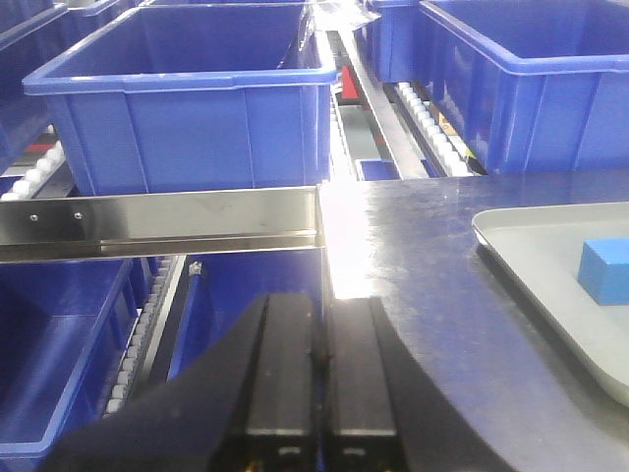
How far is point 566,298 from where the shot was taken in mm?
364

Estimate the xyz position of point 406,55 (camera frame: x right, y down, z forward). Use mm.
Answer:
(221, -336, 1044)

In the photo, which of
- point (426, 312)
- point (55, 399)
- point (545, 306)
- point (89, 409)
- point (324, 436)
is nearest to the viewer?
point (324, 436)

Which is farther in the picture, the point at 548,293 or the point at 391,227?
the point at 391,227

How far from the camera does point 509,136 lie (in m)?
0.604

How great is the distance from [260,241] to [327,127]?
0.186 m

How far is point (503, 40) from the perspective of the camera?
37.54 inches

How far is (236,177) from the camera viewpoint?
0.623 m

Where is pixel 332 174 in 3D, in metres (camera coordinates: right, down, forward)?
(0.042, -0.054, 0.683)

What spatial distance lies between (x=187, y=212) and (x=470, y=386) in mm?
436

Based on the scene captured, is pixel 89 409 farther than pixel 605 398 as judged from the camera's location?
Yes

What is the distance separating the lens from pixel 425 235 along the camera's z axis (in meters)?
0.472

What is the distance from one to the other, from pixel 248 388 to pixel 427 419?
2.9 centimetres

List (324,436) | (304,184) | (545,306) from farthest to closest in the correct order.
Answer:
(304,184), (545,306), (324,436)

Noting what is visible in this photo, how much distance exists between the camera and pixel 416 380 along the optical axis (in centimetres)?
8.7

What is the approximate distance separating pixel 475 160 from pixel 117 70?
1.916 feet

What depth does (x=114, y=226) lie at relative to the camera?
64.6cm

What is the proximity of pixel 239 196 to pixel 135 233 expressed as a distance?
15.4 cm

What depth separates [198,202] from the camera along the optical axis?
62.9 centimetres

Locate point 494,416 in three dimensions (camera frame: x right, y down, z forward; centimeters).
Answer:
(11.0, 11.7, 28.1)

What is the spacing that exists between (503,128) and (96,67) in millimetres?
569

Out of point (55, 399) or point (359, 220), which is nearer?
point (359, 220)

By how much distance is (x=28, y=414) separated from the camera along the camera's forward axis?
3.316ft
